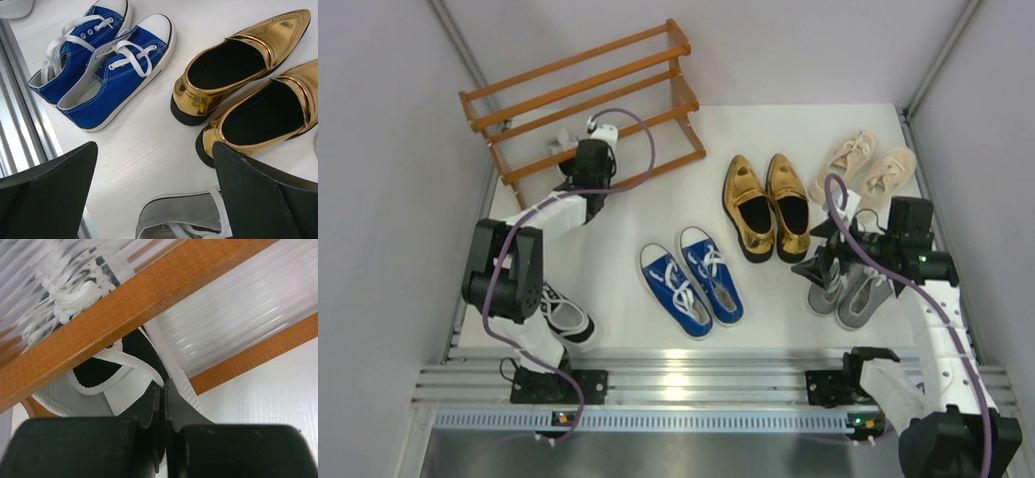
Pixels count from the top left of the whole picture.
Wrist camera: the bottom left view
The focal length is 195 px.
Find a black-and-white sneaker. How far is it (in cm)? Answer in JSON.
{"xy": [112, 388], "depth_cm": 16.9}
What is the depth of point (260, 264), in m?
0.214
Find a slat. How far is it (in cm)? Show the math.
Location: (129, 308)
Edge pixels: (116, 288), (139, 326)
Size in the image = sqrt((139 - 116)^2 + (326 - 288)^2) = 44 px
Physical size ≈ 2.0 cm
Distance = focal length * physical size / size in the image = 195 * 2.0 / 44 = 8.9 cm
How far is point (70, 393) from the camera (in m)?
0.151
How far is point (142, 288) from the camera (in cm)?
8.7
